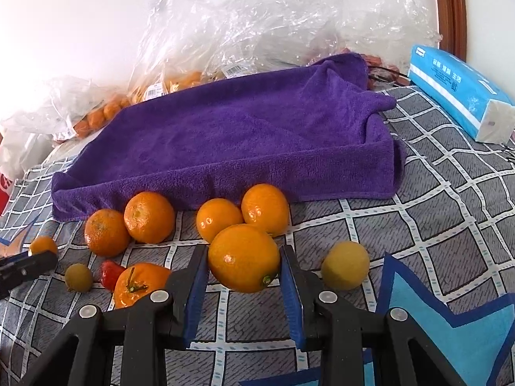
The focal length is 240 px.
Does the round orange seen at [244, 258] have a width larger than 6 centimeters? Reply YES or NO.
NO
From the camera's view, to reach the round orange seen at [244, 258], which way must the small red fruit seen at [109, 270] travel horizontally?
right
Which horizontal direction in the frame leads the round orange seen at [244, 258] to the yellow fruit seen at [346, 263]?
right
